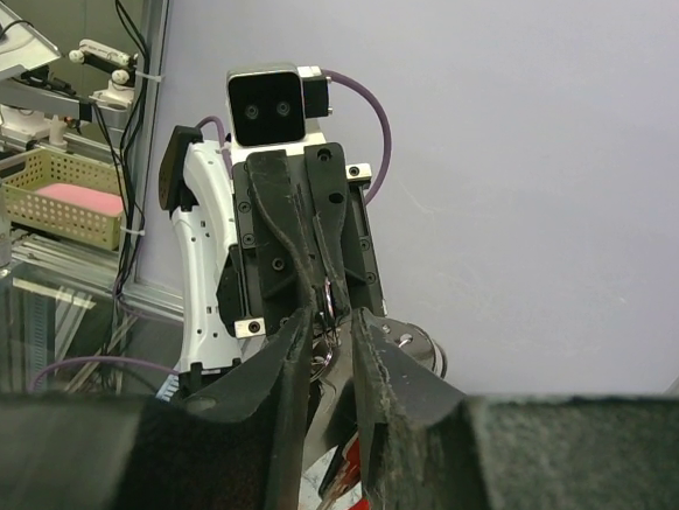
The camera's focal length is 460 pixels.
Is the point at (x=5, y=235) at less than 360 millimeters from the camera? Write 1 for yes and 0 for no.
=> 0
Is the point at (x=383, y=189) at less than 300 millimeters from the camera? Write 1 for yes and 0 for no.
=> 0
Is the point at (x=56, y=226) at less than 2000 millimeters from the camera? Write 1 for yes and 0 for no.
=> 1
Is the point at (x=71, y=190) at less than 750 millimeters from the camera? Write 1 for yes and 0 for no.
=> 0
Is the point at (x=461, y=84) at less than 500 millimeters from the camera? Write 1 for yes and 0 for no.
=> 0
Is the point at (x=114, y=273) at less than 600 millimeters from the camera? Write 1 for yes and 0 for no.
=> 0
